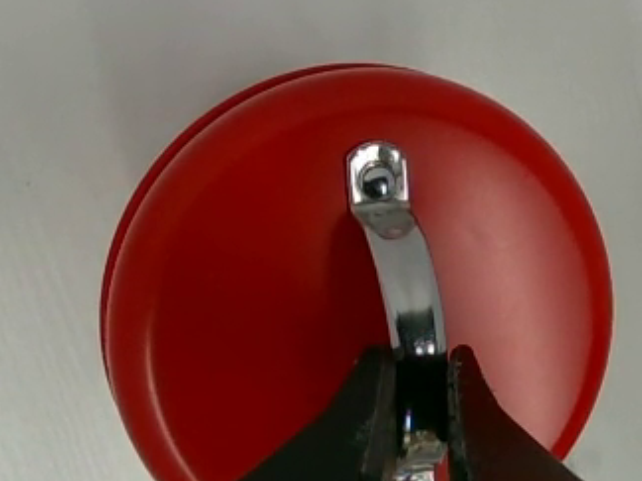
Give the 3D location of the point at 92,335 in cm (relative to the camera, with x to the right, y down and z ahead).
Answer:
(-8.6, 3.6, 30.5)

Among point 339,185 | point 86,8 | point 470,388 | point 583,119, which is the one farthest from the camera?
point 583,119

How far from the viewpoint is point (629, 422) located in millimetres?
352

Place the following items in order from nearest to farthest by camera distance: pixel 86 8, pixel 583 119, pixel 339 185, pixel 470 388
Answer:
1. pixel 470 388
2. pixel 339 185
3. pixel 86 8
4. pixel 583 119

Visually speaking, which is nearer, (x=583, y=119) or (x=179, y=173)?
(x=179, y=173)

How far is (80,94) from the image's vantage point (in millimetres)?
292

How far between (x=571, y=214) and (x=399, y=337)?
5.3cm

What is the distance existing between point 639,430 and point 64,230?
10.60 inches

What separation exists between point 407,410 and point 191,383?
44 mm

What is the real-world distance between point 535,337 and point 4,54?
21.7 cm

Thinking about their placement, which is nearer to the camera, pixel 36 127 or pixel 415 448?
pixel 415 448

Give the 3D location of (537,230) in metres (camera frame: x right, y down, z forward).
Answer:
(0.046, -0.002, 0.160)

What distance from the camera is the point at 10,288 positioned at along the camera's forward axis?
29.8 cm

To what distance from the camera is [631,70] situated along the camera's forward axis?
326mm

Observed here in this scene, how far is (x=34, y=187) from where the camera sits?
29.4 centimetres

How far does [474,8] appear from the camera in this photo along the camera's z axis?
31.1 centimetres

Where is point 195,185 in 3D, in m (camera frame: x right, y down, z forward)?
(-0.023, -0.010, 0.149)

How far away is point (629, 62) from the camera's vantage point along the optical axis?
325mm

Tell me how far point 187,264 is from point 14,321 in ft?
0.575

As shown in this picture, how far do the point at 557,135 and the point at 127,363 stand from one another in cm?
23.2

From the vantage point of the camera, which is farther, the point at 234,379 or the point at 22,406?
the point at 22,406

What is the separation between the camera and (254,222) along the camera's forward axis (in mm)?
149

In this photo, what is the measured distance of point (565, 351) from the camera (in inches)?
6.48
